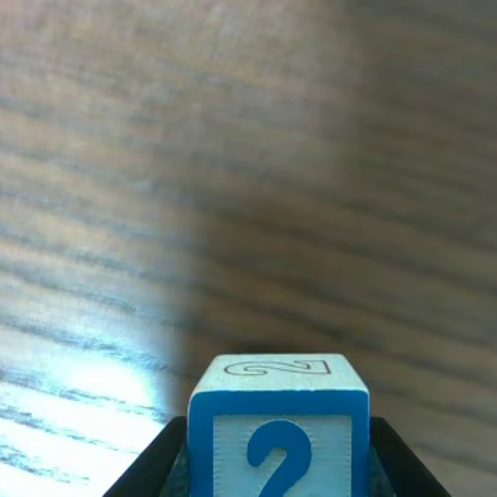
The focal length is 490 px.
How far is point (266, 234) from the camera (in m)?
0.116
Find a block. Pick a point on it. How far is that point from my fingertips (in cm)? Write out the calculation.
Where the fingertips would meet: pixel (269, 443), depth ≈ 9.5 cm
Block: pixel (278, 415), depth ≈ 8.0 cm
Forward = object depth - fingertip depth = 8.0 - 9.5 = -1.5 cm
Right of the fingertips ≈ 0.2 cm
Down from the fingertips ≈ -1.0 cm
Total distance = sqrt(forward^2 + right^2 + down^2) = sqrt((-1.5)^2 + 0.2^2 + (-1.0)^2) = 1.8 cm
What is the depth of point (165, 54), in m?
0.113
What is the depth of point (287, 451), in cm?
8.0
